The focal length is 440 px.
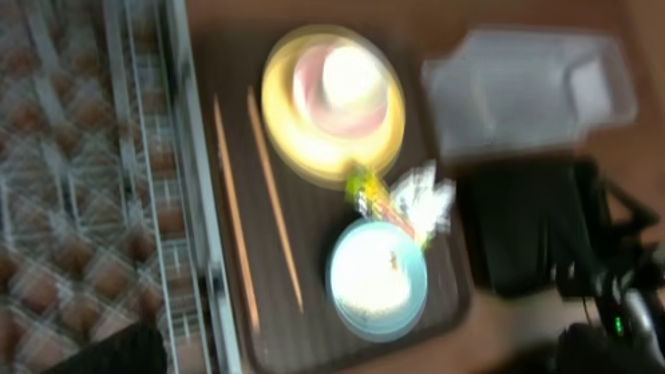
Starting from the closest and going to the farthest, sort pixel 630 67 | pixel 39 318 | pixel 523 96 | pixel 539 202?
1. pixel 39 318
2. pixel 539 202
3. pixel 523 96
4. pixel 630 67

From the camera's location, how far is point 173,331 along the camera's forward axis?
41.4 centimetres

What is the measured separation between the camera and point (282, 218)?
48.8cm

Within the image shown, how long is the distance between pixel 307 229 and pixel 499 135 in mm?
341

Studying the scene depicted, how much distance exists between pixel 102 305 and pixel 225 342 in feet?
0.44

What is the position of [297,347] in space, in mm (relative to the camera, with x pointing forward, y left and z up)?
(464, 37, -172)

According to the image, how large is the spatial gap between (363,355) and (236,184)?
0.24 m

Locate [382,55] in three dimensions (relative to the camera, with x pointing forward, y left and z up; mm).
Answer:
(586, -67, 178)

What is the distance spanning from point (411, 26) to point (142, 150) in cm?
40.5

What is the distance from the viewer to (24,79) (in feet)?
1.36

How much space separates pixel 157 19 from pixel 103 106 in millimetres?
111

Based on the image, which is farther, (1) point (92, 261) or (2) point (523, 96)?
(2) point (523, 96)

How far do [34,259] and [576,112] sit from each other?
2.549ft

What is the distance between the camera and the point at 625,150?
2.525 feet

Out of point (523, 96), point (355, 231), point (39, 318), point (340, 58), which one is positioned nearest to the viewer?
point (39, 318)

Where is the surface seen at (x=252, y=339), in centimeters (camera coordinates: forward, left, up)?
(44.9, 8.2, -15.7)

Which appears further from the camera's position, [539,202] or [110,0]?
[539,202]

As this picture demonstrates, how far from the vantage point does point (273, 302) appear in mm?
465

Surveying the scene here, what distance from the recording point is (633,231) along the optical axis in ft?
1.50

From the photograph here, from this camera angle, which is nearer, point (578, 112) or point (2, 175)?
point (2, 175)

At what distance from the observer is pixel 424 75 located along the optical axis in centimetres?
61.0

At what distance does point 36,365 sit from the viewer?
0.38 meters

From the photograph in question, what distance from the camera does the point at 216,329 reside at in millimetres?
380
